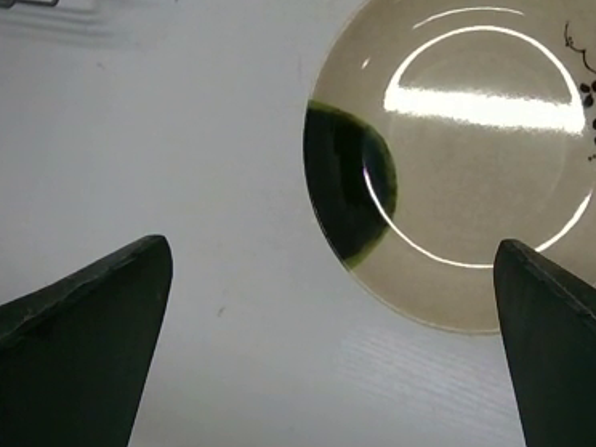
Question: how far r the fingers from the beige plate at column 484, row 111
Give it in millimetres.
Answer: 134 mm

